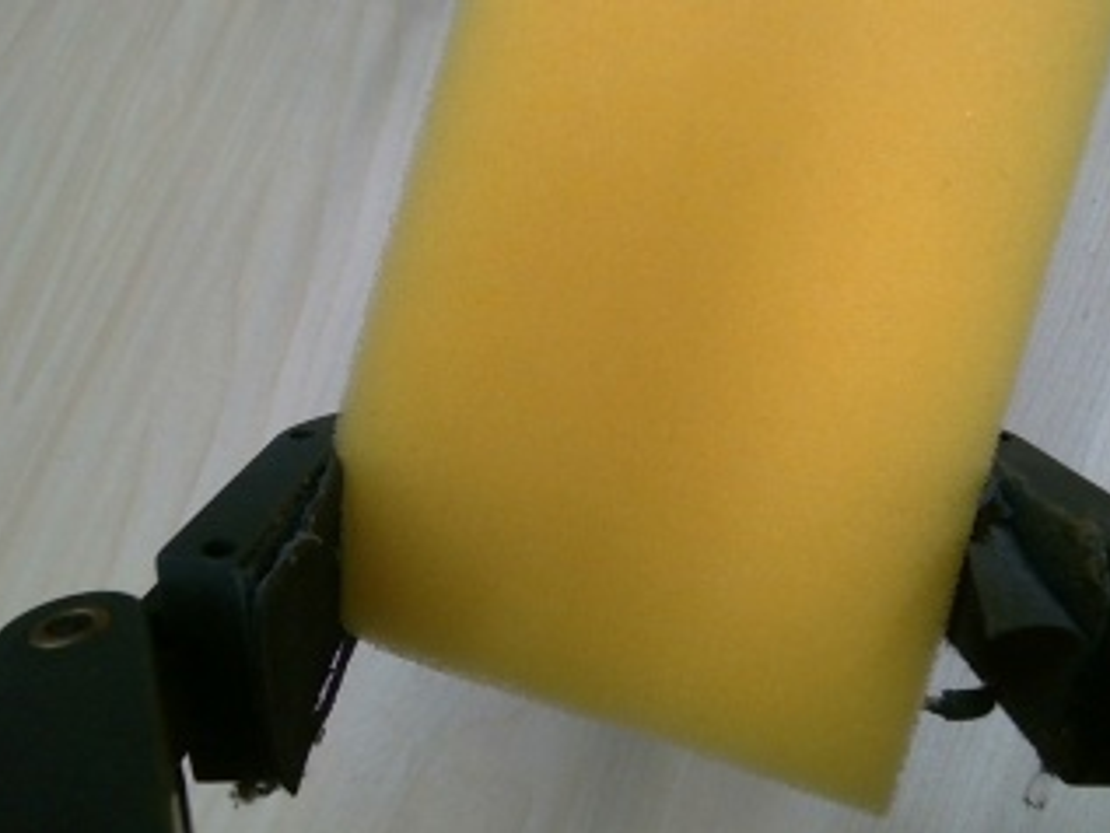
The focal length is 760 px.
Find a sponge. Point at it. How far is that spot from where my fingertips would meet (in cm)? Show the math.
Where the fingertips would meet: pixel (639, 470), depth ≈ 11.4 cm
Sponge: pixel (716, 260), depth ≈ 7.0 cm
Ahead = object depth - fingertip depth = 7.0 - 11.4 = -4.4 cm
Right of the fingertips ≈ 0.3 cm
Down from the fingertips ≈ -2.2 cm
Total distance = √(ahead² + right² + down²) = √((-4.4)² + 0.3² + (-2.2)²) = 4.9 cm
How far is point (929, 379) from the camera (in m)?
0.070
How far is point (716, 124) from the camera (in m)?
0.069
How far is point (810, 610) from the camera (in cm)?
7.0
